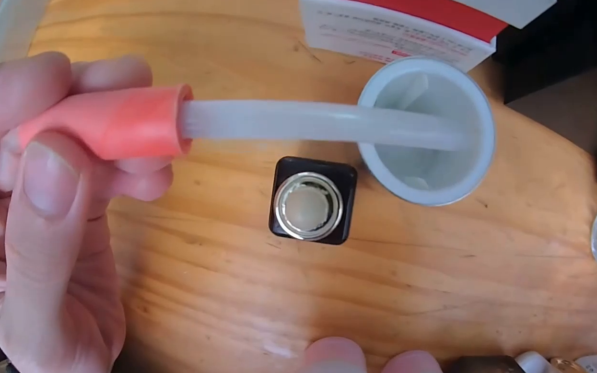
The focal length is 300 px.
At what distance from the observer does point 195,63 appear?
0.452ft

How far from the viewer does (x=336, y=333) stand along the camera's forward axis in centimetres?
13.4

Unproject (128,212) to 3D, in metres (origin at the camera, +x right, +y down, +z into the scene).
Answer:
(-0.093, 0.012, 0.142)

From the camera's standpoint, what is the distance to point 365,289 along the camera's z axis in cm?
13.1

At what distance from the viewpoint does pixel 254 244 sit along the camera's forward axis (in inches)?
5.36

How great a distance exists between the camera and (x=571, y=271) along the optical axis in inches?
4.54

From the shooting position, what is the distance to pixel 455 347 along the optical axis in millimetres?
126

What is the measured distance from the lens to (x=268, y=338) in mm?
137

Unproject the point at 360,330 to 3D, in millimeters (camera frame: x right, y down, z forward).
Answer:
(30, 72, 132)

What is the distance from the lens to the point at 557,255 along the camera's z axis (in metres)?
0.117

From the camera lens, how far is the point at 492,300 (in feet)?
0.403
